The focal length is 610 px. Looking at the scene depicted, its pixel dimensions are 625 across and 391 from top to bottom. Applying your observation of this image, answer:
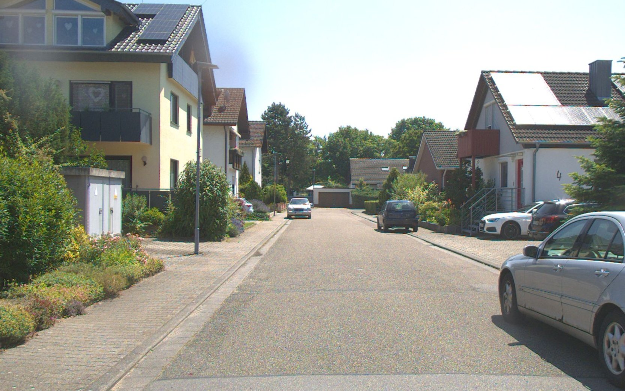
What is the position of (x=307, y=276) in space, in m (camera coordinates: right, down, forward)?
(-0.11, 1.52, 12.00)

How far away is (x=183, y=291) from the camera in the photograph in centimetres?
995

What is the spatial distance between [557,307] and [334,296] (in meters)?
3.84

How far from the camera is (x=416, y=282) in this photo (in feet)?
35.7

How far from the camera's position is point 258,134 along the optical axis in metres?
65.5

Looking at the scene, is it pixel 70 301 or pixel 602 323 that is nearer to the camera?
pixel 602 323

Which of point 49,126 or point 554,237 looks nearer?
point 554,237

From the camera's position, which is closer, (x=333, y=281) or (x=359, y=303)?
(x=359, y=303)

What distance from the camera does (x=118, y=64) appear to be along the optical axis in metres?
24.2

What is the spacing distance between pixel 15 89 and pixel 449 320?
14.2m

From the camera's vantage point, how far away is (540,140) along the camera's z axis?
24.2 m

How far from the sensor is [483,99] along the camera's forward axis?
101ft

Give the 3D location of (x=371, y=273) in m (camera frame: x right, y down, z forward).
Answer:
(1.20, 1.51, 12.29)

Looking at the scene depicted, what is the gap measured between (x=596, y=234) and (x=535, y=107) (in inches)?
864

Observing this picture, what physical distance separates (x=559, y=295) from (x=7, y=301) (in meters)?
6.48

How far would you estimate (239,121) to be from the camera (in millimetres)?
51665

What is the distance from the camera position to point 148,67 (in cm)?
2421

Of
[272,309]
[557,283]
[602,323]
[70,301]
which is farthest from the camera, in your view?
[272,309]

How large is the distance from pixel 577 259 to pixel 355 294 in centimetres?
419

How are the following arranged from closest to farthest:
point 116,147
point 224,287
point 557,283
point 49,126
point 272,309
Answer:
point 557,283 < point 272,309 < point 224,287 < point 49,126 < point 116,147

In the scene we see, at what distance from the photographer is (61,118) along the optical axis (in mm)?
18207

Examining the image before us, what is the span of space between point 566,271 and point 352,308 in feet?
10.2

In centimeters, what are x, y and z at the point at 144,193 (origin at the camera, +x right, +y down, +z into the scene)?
(-609, -7, 2229)
